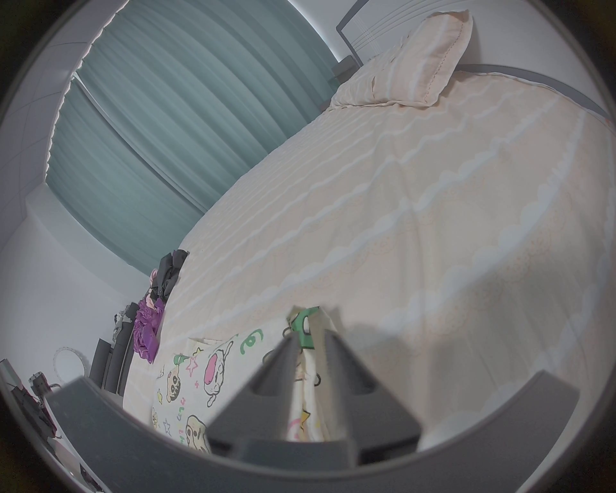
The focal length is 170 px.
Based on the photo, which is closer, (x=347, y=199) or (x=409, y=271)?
(x=409, y=271)

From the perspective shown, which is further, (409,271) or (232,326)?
(232,326)

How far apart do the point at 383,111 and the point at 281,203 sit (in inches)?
13.26

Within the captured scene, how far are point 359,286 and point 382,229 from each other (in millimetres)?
56

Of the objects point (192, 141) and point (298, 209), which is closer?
point (298, 209)

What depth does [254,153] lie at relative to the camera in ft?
4.07

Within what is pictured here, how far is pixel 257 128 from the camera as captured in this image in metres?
1.12

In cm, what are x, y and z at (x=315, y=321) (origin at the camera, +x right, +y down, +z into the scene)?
(0.5, 4.4, 9.3)

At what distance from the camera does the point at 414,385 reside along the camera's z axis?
0.06 m

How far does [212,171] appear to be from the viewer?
1.26 m

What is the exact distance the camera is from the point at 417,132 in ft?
0.61

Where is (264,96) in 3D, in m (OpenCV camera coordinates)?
(-0.324, -1.138, 0.968)

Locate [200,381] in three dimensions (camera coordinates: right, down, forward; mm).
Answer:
(-94, 119, 105)

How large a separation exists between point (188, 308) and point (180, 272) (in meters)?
0.35

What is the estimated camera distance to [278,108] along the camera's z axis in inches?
41.36

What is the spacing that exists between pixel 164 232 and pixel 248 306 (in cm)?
205.1

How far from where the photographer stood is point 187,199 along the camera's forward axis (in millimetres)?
1340

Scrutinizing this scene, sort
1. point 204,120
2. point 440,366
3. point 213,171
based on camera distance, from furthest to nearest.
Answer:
point 213,171 > point 204,120 > point 440,366

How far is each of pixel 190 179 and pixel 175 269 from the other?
1077 mm

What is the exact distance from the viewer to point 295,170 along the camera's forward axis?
1.272ft

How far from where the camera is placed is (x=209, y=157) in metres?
1.17

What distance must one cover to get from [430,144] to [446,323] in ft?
0.67

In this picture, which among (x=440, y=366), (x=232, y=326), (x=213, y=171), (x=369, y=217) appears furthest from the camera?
(x=213, y=171)
